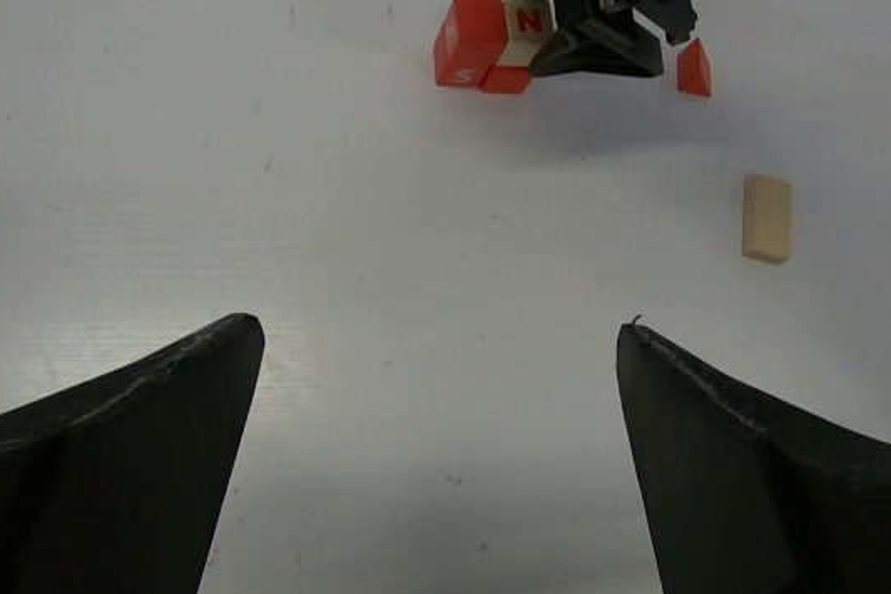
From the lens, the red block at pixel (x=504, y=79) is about 17 inches away.
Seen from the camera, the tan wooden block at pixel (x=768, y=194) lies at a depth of 18 inches.
